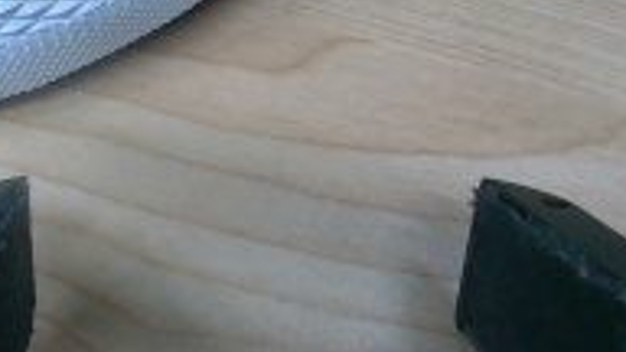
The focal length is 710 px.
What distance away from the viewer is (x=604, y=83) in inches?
5.57

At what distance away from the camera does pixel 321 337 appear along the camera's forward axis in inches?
4.28

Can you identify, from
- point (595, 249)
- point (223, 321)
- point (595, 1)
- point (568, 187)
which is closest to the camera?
point (595, 249)

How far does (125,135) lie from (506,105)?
0.227ft

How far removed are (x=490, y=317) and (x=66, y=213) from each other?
0.069 meters

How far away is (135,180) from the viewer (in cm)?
12.0

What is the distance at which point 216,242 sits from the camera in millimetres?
116

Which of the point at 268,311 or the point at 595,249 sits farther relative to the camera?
the point at 268,311

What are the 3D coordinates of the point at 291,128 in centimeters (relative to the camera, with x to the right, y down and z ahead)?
(-0.4, -0.8, 12.9)

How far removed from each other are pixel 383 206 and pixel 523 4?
5.6 cm

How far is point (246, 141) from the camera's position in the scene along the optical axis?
0.417 feet

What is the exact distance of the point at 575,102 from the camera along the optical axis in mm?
138

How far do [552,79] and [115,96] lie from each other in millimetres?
81

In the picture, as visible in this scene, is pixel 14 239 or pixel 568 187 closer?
pixel 14 239

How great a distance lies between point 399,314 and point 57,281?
54 millimetres

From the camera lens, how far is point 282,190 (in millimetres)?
122

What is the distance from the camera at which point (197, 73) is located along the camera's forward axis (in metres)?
0.134

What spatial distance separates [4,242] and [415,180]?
0.234ft

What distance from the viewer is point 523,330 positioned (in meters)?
0.084

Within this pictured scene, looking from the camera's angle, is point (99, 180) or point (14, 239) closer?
point (14, 239)

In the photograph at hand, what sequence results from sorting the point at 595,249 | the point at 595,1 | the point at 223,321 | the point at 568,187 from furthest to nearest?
the point at 595,1, the point at 568,187, the point at 223,321, the point at 595,249

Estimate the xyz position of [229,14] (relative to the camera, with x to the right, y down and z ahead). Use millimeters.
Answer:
(-17, -32, 143)

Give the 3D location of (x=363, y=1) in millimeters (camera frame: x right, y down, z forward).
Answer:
(9, -35, 148)
